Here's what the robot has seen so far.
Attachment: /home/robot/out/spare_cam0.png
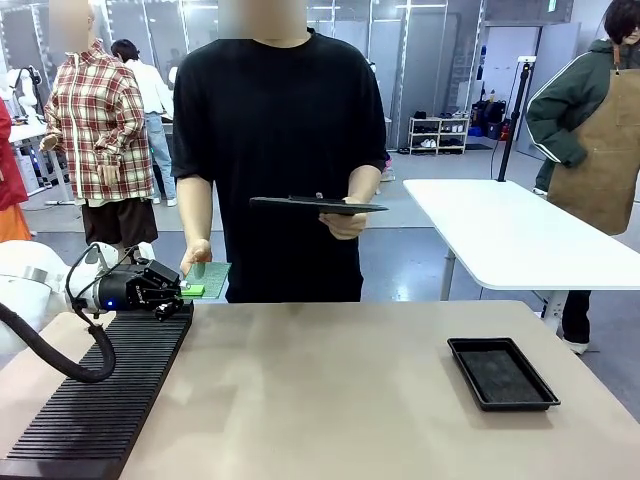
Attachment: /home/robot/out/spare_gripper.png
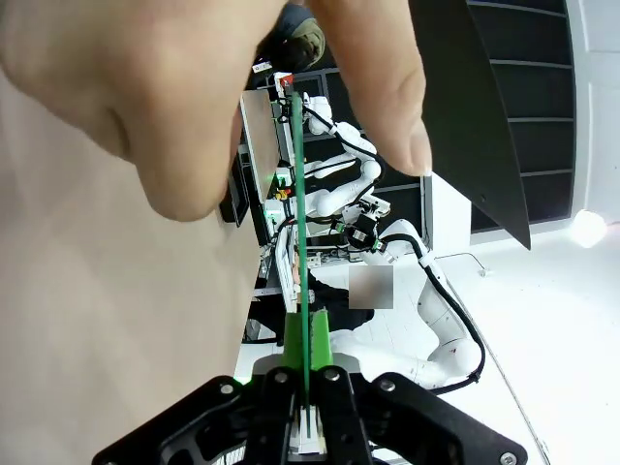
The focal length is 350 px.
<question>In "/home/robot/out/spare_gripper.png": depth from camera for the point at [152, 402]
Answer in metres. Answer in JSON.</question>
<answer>{"result_m": 0.311}</answer>
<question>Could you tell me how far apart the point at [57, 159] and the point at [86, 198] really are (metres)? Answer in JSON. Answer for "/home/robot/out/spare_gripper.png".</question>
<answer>{"result_m": 0.047}</answer>
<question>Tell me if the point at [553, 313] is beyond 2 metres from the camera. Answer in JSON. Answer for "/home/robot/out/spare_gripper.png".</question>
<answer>{"result": true}</answer>
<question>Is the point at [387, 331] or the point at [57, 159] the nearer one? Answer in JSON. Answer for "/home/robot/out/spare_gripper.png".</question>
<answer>{"result": "point at [57, 159]"}</answer>
